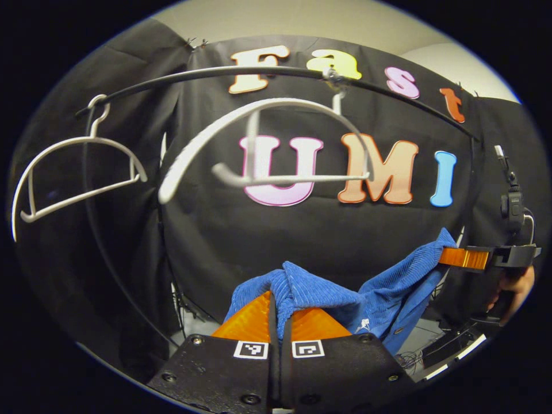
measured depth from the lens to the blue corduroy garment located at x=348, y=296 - 11 cm.
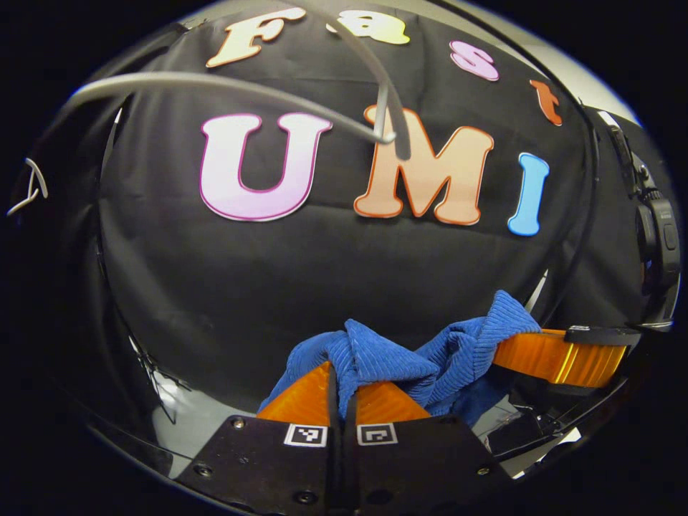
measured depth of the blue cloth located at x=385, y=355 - 12 cm.
